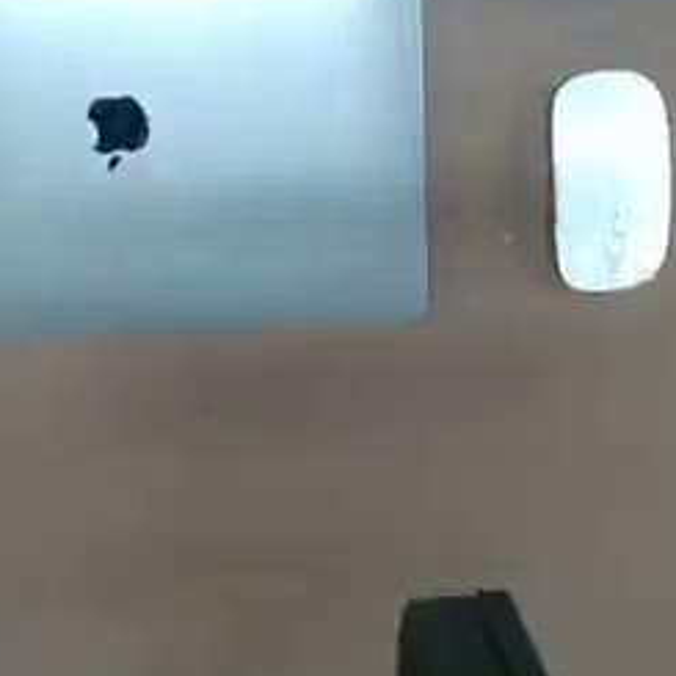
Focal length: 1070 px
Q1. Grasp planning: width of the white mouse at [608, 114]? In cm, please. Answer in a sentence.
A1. That'd be about 6.0 centimetres.

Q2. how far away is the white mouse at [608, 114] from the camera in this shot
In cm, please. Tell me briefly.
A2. 53.0 centimetres, roughly.

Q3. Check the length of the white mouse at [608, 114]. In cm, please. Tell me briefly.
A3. Roughly 11.2 centimetres.

